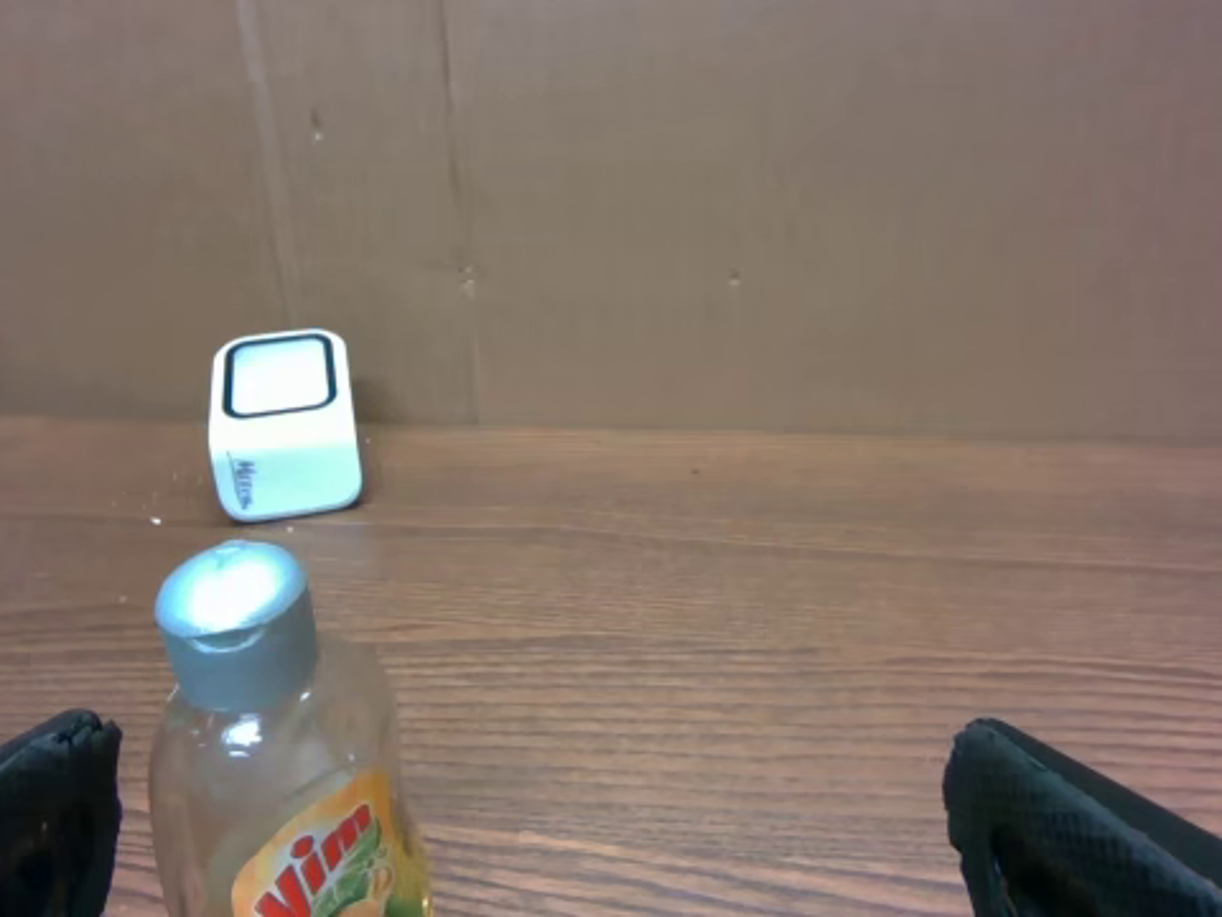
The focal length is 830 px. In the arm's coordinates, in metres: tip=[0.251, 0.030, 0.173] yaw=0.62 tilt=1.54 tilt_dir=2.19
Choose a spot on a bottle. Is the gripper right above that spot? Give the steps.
Bottle: pixel (286, 839)
Where the gripper would land: below the picture
Offset right in the picture ≈ -0.061 m
Offset up in the picture ≈ 0.054 m
Picture right, in the arm's axes = (cos(yaw), sin(yaw)) = (cos(0.62), sin(0.62)) = (0.814, 0.581)
Picture up, in the arm's axes = (-sin(yaw), cos(yaw)) = (-0.581, 0.814)
Move = offset right × picture right + offset up × picture up = -0.061 × (0.814, 0.581) + 0.054 × (-0.581, 0.814) = (-0.081, 0.009) m
Target = tip + move = (0.251, 0.030) + (-0.081, 0.009) = (0.170, 0.039) m
Length of the move = √((-0.081)² + 0.009²) = 0.081 m
Lined up (within 0.02 m)? 0.081 ≥ 0.02, so no
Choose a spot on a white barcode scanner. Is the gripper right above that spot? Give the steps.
White barcode scanner: pixel (286, 457)
Where the gripper would land: below the picture
Offset right in the picture ≈ -0.174 m
Offset up in the picture ≈ 0.387 m
Picture right, in the arm's axes = (cos(yaw), sin(yaw)) = (cos(0.62), sin(0.62)) = (0.814, 0.581)
Picture up, in the arm's axes = (-sin(yaw), cos(yaw)) = (-0.581, 0.814)
Move = offset right × picture right + offset up × picture up = -0.174 × (0.814, 0.581) + 0.387 × (-0.581, 0.814) = (-0.366, 0.214) m
Target = tip + move = (0.251, 0.030) + (-0.366, 0.214) = (-0.115, 0.244) m
Length of the move = √((-0.366)² + 0.214²) = 0.424 m
Lined up (within 0.02 m)? 0.424 ≥ 0.02, so no
